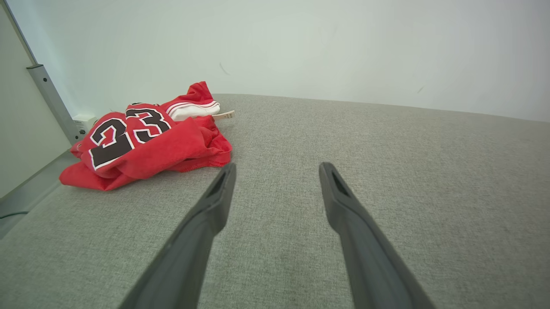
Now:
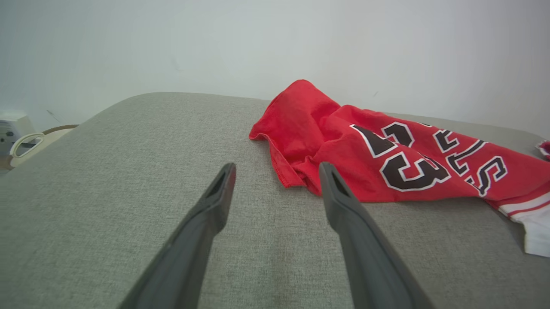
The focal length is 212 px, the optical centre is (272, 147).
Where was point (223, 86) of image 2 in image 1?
[264, 86]
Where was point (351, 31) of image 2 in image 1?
[396, 25]
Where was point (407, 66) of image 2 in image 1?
[459, 59]
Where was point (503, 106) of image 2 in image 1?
out of view
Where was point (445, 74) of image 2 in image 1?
[504, 67]
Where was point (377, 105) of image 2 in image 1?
[425, 102]
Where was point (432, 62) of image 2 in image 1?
[488, 54]
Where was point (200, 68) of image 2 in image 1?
[244, 71]
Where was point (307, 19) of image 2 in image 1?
[349, 16]
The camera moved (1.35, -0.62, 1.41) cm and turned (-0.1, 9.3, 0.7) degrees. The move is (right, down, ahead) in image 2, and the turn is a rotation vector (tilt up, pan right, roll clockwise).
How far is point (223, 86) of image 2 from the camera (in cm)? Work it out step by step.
In image 1: (264, 86)
Lens distortion: small
Without the rotation = (264, 86) rotated by (0.1, -9.3, -0.7) degrees = (228, 85)
Parallax in x = 228 - 223 = 5 px, too small to triangulate
Estimated depth ≈ 59.7 cm
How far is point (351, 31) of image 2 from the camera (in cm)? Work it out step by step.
In image 1: (396, 25)
Lens distortion: small
Without the rotation = (396, 25) rotated by (0.1, -9.3, -0.7) degrees = (352, 32)
Parallax in x = 352 - 351 = 1 px, too small to triangulate
Estimated depth ≈ 52.3 cm
